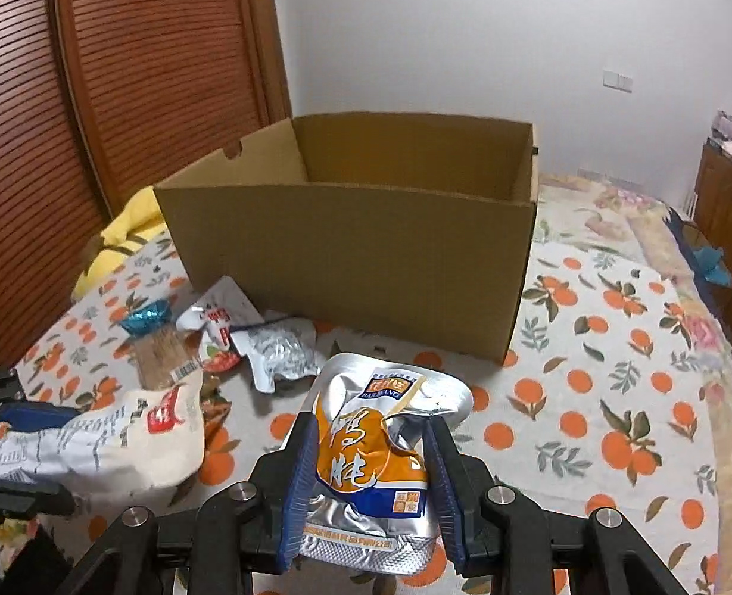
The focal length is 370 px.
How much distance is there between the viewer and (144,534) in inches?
2.15

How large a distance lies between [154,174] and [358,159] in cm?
74.1

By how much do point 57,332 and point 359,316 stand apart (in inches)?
15.17

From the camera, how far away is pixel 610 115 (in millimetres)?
1482

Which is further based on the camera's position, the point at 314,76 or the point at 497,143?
the point at 314,76

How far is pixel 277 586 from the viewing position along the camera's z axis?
0.141 m

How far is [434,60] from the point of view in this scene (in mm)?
1693

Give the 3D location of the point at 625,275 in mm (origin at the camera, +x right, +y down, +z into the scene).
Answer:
(270, -29, 313)

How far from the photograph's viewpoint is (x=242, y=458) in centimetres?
20.6

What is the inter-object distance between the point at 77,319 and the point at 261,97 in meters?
1.130

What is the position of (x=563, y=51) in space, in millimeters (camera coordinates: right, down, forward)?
(1006, -1306, 1381)

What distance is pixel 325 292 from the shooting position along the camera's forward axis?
274 millimetres

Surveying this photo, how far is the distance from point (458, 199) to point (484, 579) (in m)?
0.197

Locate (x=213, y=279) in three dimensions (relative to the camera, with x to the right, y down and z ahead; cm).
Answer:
(-14.4, -1.9, 32.7)

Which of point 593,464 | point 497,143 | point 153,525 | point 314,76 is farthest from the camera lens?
point 314,76

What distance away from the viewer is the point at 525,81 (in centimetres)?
158.2

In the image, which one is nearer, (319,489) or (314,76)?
(319,489)

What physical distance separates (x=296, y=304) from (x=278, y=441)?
0.119m

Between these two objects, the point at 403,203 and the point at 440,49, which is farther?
the point at 440,49

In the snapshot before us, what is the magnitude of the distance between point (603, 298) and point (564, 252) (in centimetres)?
8.0

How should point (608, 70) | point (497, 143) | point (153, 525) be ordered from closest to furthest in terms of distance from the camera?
point (153, 525) → point (497, 143) → point (608, 70)

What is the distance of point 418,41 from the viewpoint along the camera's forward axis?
1.649 metres

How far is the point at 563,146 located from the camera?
1723mm
